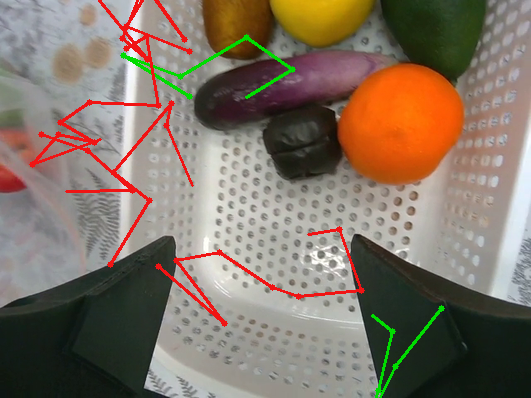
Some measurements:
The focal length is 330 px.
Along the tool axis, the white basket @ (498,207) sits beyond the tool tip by 29mm.
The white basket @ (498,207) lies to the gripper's right.
